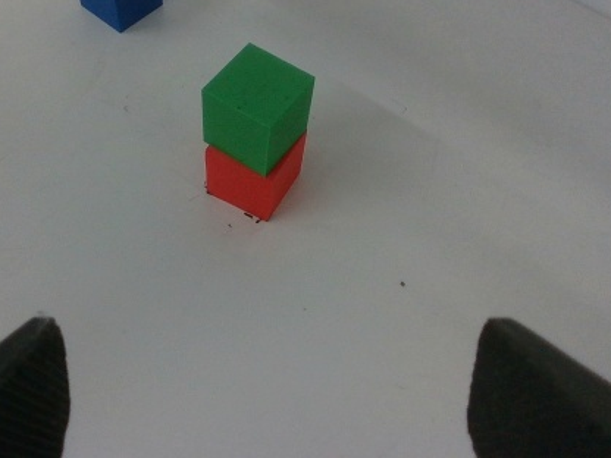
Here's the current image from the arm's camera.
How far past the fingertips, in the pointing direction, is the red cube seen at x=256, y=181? 12.2 inches
